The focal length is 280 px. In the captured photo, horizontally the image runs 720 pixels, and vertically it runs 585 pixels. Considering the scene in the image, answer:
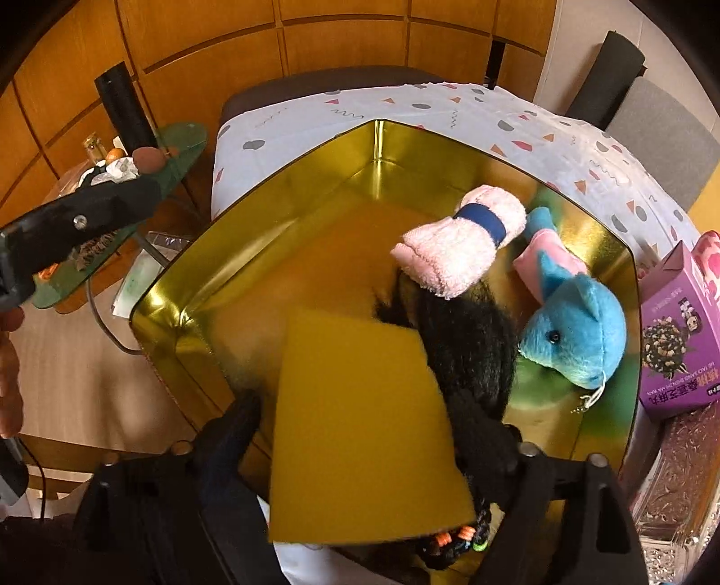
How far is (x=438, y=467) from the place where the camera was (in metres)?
0.09

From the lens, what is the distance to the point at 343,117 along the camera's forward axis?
1.067 feet

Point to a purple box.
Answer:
[675, 351]

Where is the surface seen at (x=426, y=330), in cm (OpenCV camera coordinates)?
(3.9, 0.9, 14.6)

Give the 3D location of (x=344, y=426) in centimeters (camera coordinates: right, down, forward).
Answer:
(-0.3, 4.0, 9.2)

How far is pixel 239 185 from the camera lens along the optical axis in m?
0.25

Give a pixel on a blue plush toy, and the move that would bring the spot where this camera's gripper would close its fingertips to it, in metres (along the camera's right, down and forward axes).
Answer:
(576, 333), offset (0.118, -0.026, -0.017)

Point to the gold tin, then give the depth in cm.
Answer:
(189, 279), 15.8 cm

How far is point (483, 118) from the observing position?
0.33m

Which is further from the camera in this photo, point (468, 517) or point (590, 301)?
point (590, 301)

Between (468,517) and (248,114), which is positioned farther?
(248,114)

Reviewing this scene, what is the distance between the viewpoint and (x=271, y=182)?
0.17m

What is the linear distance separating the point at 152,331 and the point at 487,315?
203mm

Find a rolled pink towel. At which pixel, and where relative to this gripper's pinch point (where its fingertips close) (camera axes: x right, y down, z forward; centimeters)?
[464,239], offset (6.4, -8.1, 2.1)

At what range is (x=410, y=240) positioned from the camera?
157 millimetres

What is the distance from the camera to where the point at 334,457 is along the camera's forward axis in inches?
3.25

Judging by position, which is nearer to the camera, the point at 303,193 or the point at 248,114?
the point at 303,193

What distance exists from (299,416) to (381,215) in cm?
18.1

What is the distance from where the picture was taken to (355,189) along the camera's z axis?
0.784 feet

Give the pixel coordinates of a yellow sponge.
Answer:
[365,428]

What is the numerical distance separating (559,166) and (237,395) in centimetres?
45.8

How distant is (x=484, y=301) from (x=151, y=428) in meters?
0.86
